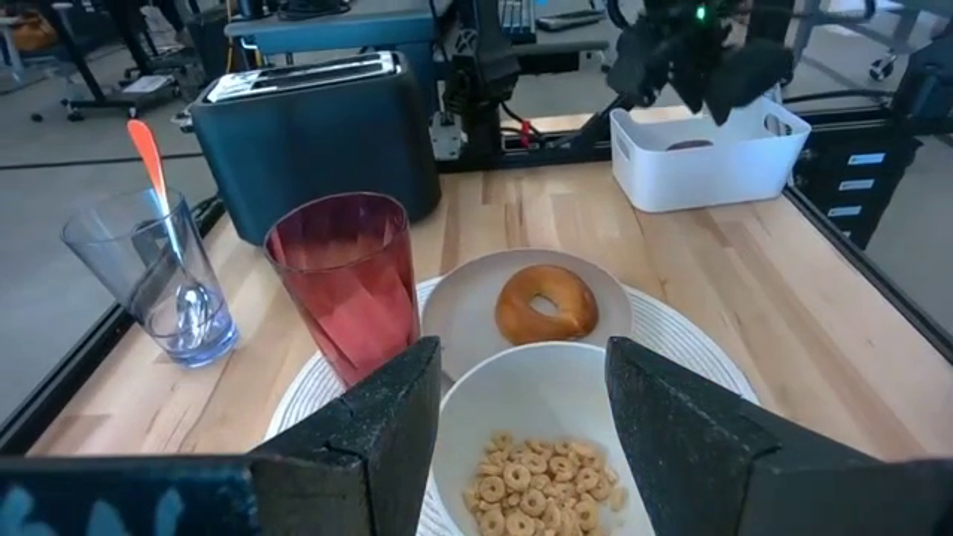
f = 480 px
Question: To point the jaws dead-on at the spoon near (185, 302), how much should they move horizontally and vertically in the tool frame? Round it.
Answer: 10 inches left; 4 inches down.

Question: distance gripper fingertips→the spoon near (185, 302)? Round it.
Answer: Approximately 16 inches.

